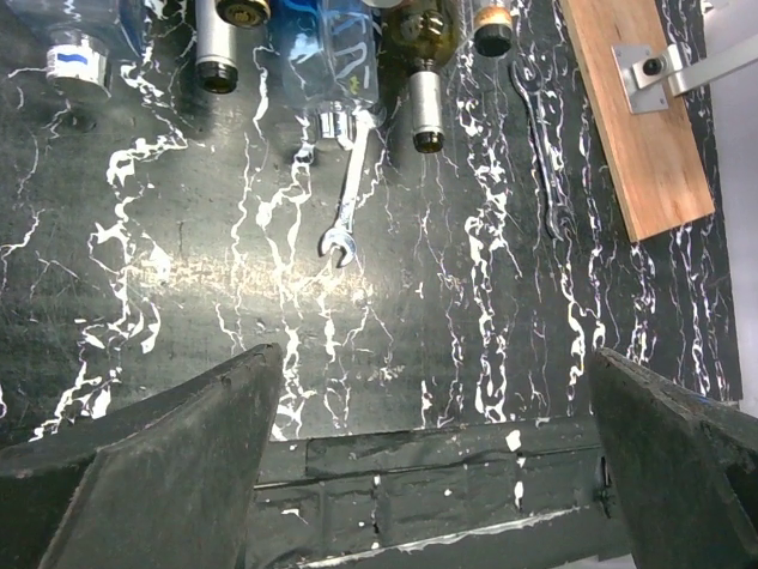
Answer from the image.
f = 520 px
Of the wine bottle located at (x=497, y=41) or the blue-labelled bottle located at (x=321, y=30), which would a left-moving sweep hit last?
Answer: the blue-labelled bottle
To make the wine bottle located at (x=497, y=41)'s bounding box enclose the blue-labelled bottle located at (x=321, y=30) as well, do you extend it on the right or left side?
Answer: left
